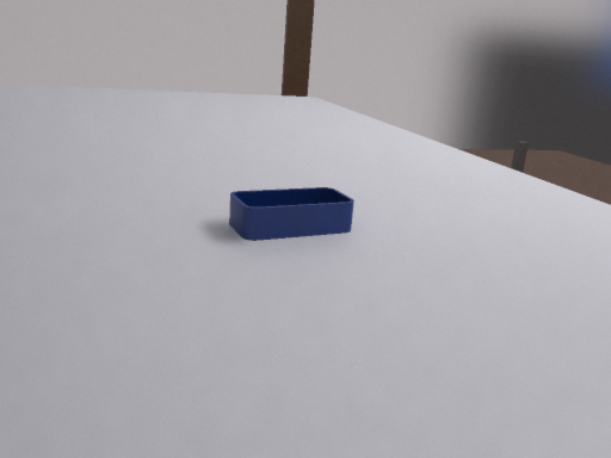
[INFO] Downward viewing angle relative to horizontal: 19 deg
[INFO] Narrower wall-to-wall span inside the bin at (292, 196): 3.3 centimeters
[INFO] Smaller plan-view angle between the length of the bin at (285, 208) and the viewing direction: 64 deg
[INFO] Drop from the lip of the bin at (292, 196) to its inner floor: 1.8 centimeters
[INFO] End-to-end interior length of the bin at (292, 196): 7.0 centimeters
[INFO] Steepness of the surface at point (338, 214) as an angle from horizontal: 90 deg
